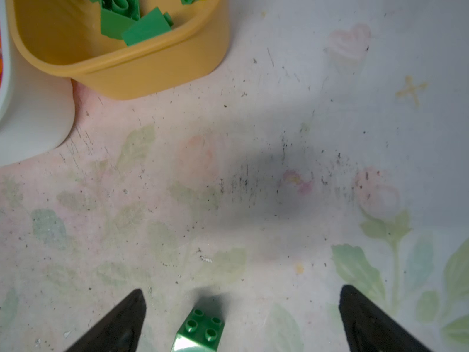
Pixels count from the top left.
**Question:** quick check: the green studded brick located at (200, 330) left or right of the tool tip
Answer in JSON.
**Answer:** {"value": "left"}

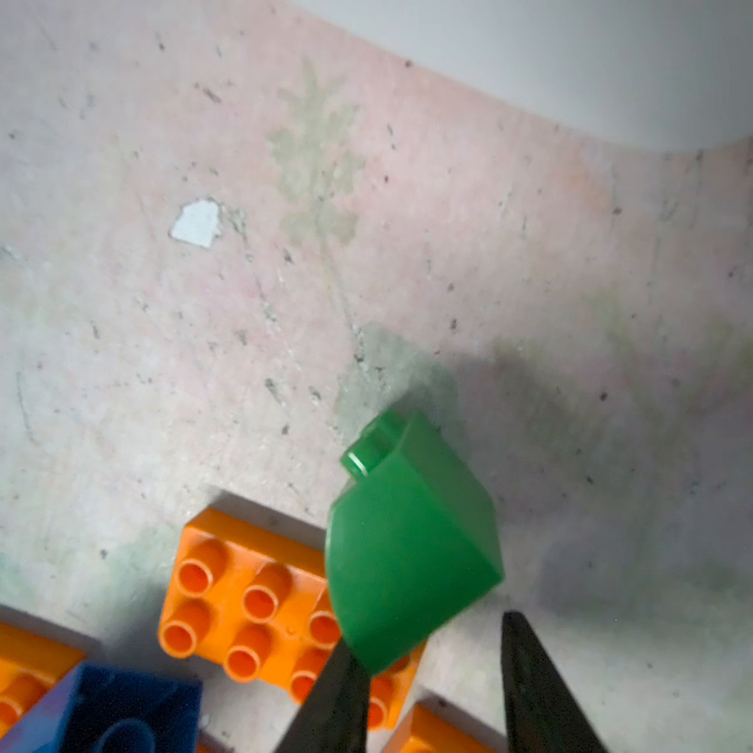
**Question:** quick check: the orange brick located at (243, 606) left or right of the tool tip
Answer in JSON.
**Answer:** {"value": "left"}

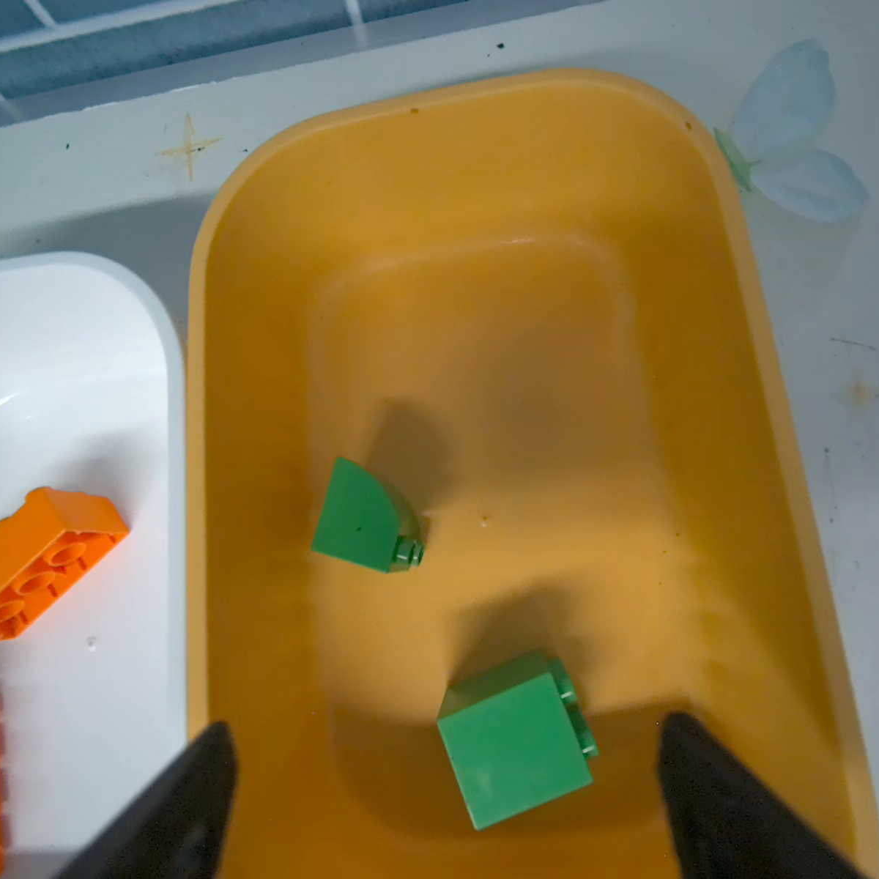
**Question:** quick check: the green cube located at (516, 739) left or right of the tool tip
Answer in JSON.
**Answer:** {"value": "right"}

